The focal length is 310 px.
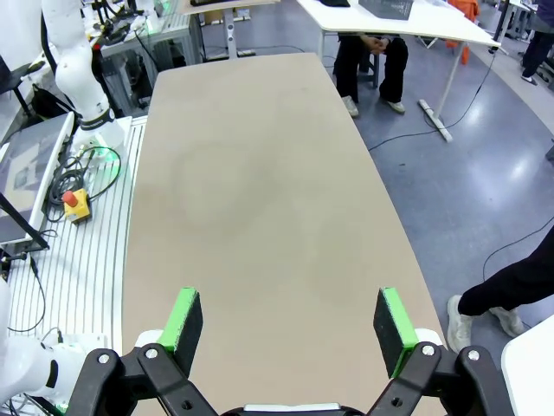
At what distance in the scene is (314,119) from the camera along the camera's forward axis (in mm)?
852

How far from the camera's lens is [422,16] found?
144.9cm

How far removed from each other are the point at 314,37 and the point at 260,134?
2778mm

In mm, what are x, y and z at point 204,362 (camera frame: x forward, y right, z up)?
(500, -129, -257)

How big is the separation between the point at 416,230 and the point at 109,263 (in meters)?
1.55

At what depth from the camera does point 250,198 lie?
0.70m

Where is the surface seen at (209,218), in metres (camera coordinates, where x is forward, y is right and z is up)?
(0.670, -0.148, -0.007)

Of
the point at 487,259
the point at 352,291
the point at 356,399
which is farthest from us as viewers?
the point at 487,259

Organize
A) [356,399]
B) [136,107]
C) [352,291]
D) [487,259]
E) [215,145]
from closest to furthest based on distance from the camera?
[356,399], [352,291], [215,145], [487,259], [136,107]

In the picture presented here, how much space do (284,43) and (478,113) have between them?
201.0cm

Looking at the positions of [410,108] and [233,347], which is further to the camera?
[410,108]

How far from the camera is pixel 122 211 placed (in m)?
0.86

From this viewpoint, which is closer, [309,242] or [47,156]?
[309,242]

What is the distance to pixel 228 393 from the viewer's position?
47.0cm

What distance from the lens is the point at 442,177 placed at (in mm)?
1896

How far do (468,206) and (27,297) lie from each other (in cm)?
224.7

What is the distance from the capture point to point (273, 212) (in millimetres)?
674

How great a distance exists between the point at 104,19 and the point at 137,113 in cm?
79.9

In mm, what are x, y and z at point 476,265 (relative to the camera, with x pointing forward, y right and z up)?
(1530, 1127, -285)

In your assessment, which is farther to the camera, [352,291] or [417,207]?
[417,207]

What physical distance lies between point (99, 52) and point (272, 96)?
1.45m

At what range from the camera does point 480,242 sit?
1.61 metres

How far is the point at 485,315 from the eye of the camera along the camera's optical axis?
1.36 meters
